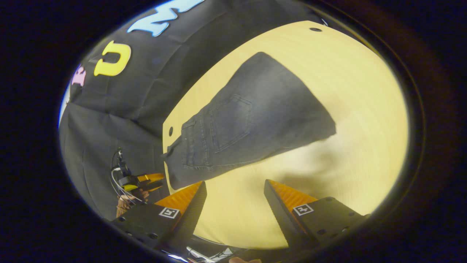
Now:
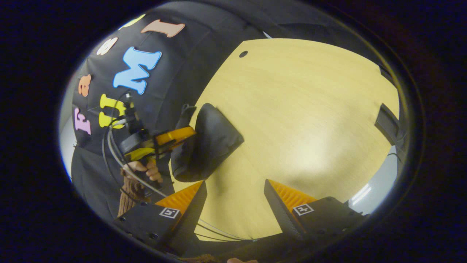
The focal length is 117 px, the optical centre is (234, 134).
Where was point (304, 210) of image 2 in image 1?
on the gripper
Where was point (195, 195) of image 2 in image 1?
on the gripper
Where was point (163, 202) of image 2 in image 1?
on the gripper
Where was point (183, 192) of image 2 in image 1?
on the gripper
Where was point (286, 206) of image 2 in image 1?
on the gripper
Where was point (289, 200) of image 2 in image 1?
on the gripper
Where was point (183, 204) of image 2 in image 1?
on the gripper
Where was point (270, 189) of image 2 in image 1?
on the gripper
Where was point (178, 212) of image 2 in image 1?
on the gripper
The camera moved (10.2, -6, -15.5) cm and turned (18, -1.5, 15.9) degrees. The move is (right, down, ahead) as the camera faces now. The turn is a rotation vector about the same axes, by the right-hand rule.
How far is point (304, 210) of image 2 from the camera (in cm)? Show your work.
In image 1: it moves with the camera, so can't triangulate
Estimated depth ≈ 5.8 cm
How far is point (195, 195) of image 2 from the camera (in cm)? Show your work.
In image 1: it moves with the camera, so can't triangulate
Estimated depth ≈ 10.6 cm
